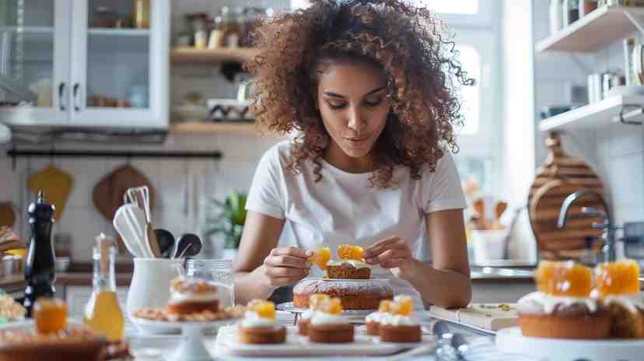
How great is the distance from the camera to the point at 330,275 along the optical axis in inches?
63.7

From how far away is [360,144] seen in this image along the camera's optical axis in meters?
1.93

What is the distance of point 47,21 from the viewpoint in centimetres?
376

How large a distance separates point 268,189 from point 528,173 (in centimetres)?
205

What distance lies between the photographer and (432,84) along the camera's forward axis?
204 centimetres

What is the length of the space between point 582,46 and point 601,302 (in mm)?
2785

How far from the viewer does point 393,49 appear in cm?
197

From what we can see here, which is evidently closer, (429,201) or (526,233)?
(429,201)

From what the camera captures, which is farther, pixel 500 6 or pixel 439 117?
pixel 500 6

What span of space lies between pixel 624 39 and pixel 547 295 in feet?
8.57

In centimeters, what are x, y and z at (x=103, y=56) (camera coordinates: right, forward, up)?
(-100, 379, 57)

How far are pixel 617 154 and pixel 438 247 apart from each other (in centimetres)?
182

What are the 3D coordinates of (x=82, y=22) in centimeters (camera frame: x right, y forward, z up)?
(-109, 376, 71)

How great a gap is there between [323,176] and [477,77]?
2356mm

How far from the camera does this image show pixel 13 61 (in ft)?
12.2

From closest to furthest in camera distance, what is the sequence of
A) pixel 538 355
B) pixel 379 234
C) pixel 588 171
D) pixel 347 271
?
pixel 538 355
pixel 347 271
pixel 379 234
pixel 588 171

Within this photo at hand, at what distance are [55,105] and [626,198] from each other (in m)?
2.49

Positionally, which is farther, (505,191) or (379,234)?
(505,191)

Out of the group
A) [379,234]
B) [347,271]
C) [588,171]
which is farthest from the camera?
[588,171]

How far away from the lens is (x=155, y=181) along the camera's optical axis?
4020 mm

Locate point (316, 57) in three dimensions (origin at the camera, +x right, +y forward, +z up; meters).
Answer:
(-0.01, 2.06, 0.30)

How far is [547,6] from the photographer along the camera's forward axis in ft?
12.6

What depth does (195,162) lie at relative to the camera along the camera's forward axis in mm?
4031
